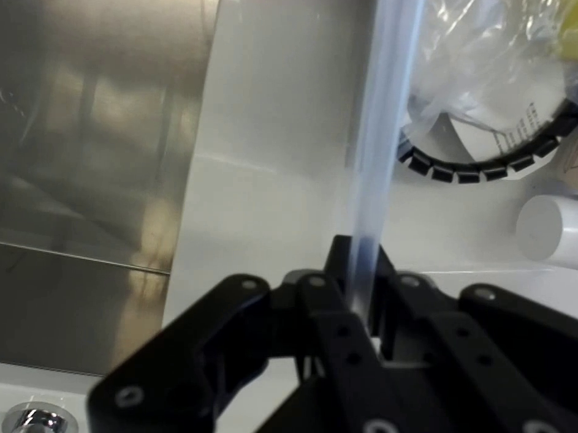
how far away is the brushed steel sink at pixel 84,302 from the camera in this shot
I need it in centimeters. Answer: 42.0 cm
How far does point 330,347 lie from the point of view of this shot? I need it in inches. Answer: 3.6 in
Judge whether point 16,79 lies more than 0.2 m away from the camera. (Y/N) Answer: Y
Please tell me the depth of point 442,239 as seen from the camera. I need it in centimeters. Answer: 28.5 cm
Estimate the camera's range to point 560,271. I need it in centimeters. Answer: 30.3 cm
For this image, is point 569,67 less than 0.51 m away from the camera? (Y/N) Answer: Y
